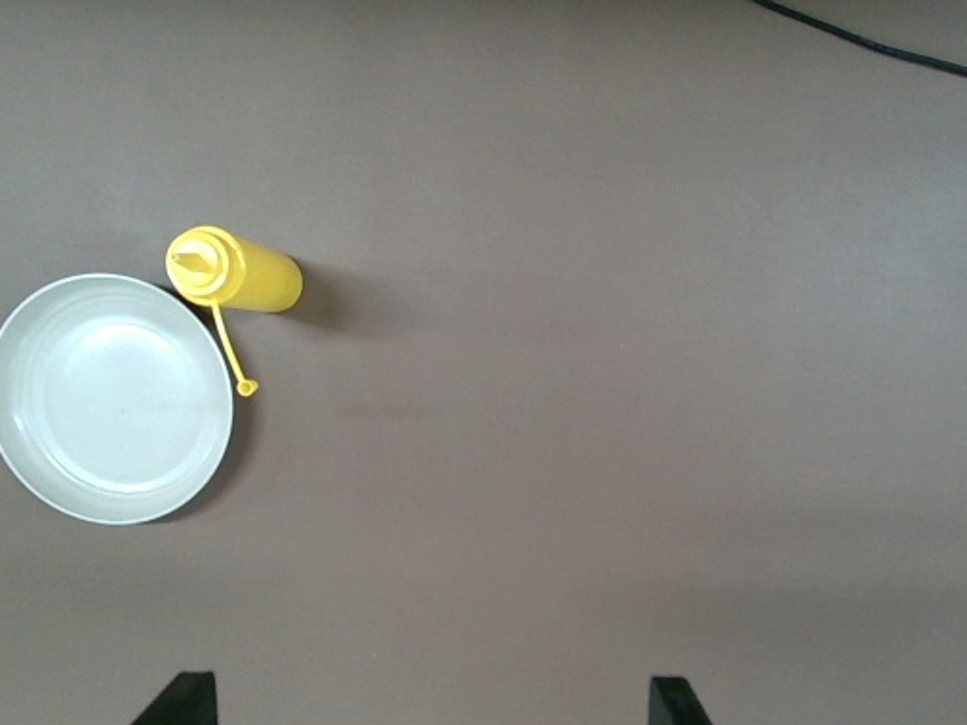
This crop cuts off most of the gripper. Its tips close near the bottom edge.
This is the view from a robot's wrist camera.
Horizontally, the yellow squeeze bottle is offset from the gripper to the left.
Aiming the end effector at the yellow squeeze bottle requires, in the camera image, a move up.
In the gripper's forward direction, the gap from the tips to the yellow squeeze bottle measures 29cm.
